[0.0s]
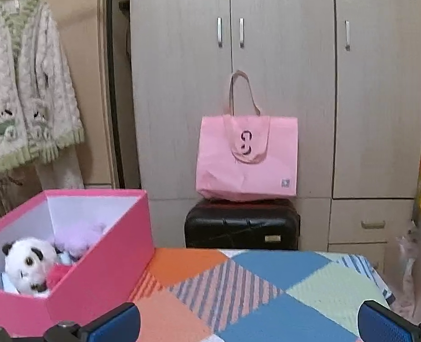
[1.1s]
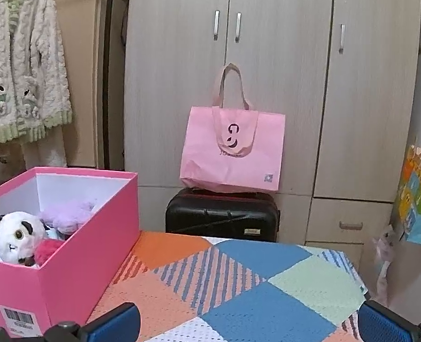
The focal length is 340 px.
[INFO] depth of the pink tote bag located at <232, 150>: 1083 millimetres.
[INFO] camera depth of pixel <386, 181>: 1189 millimetres.
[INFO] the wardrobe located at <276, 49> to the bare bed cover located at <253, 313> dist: 948 millimetres.
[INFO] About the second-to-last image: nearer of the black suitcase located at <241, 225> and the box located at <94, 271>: The box.
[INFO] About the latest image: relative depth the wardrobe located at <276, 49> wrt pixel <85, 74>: -186 millimetres.
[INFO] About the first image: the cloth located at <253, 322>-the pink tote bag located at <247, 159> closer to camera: The cloth.
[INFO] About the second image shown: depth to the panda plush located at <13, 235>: 361 millimetres.
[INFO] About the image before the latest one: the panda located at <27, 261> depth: 365 millimetres.
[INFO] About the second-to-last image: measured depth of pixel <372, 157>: 1133 millimetres.
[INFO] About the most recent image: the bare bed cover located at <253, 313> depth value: 378 millimetres.
